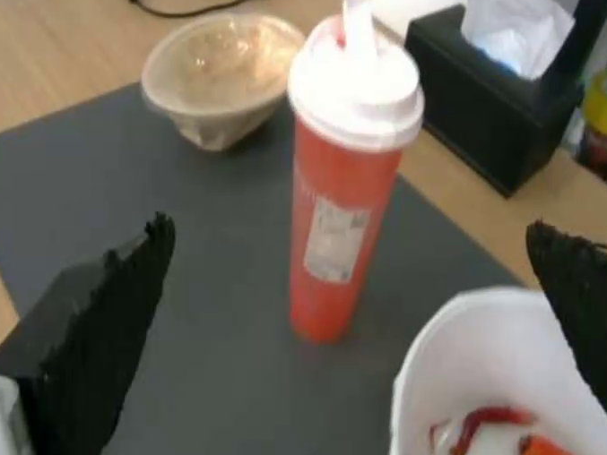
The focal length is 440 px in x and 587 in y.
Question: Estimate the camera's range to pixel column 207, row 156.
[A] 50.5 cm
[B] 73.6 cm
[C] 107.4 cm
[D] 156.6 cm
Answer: [A] 50.5 cm

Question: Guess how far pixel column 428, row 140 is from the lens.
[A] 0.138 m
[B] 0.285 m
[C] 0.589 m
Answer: [C] 0.589 m

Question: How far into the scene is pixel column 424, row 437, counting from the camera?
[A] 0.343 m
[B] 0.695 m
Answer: [A] 0.343 m

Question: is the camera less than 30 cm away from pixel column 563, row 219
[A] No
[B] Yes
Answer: [A] No

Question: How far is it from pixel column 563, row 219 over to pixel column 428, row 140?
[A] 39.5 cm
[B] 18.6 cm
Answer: [B] 18.6 cm

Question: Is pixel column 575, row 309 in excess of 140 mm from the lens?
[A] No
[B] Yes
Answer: [A] No

